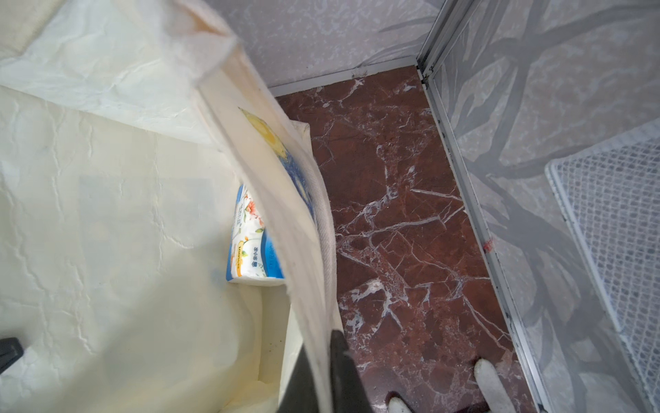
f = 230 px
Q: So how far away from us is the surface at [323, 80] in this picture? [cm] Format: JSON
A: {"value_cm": 42.3}
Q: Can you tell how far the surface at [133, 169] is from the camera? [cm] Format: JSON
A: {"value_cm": 23.4}
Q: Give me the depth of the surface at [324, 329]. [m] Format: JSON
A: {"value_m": 0.077}
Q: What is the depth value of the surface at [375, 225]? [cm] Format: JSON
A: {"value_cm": 37.3}
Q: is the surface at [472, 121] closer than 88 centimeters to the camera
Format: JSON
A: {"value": true}
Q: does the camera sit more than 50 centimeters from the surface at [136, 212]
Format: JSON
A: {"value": false}
